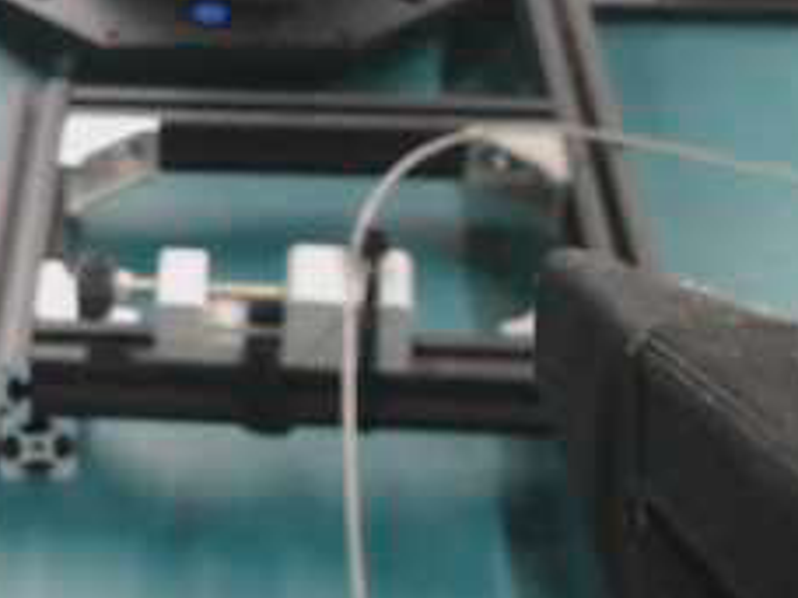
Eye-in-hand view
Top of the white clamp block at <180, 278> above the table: 43 mm
